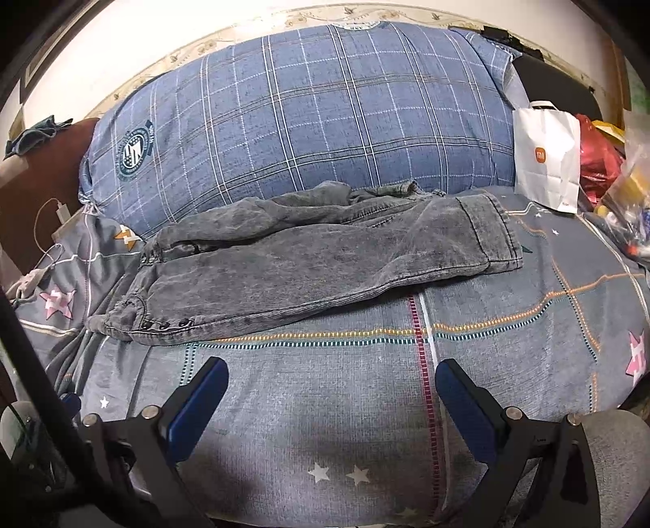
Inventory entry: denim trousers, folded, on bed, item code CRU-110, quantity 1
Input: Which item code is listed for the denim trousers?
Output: CRU-110
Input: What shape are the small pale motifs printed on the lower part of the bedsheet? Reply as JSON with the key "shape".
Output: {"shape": "star"}
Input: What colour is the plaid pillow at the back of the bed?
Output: Blue with white lines
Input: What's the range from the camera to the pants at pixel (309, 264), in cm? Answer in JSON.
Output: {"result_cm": 30.5}
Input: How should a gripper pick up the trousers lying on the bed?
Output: Pinch a fold of the fabric firmly and lift slowly, without catching the bedsheet underneath.
